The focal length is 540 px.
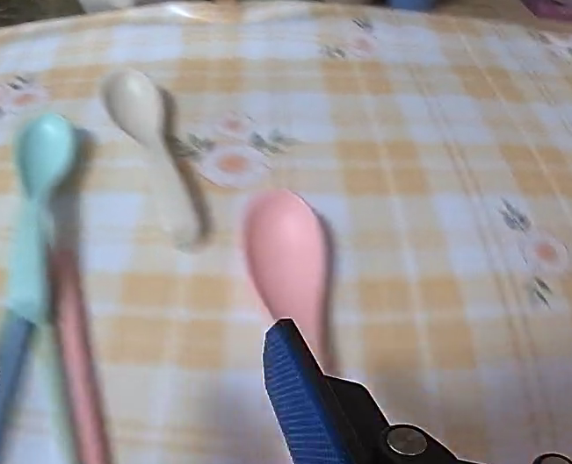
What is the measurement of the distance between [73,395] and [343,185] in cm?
17.4

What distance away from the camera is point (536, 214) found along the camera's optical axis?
0.921 feet

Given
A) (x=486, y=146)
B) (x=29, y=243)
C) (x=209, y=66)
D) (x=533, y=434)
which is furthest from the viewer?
(x=209, y=66)

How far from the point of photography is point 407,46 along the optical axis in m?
0.414

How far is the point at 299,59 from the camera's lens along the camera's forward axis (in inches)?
15.53

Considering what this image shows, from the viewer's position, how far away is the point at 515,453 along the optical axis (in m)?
0.187

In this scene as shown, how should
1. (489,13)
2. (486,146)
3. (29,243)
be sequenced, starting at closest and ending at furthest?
1. (29,243)
2. (486,146)
3. (489,13)

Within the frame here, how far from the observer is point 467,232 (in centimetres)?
26.9

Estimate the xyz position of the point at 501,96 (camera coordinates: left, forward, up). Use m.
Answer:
(-0.163, 0.369, 0.094)

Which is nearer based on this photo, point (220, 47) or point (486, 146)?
point (486, 146)

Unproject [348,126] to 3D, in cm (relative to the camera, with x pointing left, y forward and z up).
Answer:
(-4.0, 33.3, 6.4)

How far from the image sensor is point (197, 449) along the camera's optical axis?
0.186m

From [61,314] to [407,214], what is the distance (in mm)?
176

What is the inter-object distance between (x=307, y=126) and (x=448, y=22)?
22.1cm

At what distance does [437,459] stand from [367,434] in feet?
0.042

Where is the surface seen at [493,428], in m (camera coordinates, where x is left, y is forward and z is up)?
(-0.086, 0.195, -0.076)

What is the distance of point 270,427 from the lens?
7.65 inches

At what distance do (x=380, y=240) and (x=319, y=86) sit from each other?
0.479 feet

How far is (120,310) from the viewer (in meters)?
0.228

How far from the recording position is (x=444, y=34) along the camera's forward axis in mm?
433

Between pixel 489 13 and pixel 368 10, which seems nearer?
pixel 368 10

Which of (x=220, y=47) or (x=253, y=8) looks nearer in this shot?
(x=220, y=47)

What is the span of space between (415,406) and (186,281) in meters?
0.115
